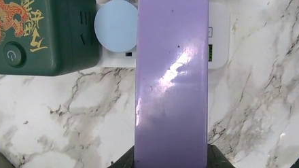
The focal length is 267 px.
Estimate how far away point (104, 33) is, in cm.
18.9
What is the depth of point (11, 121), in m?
0.276
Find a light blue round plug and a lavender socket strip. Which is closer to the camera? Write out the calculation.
Light blue round plug: pixel (116, 22), depth ~ 18.6 cm
Lavender socket strip: pixel (172, 73), depth ~ 11.3 cm
Compare the depths: 11.3 < 18.6
Closer to the camera: lavender socket strip
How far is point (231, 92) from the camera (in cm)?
23.6
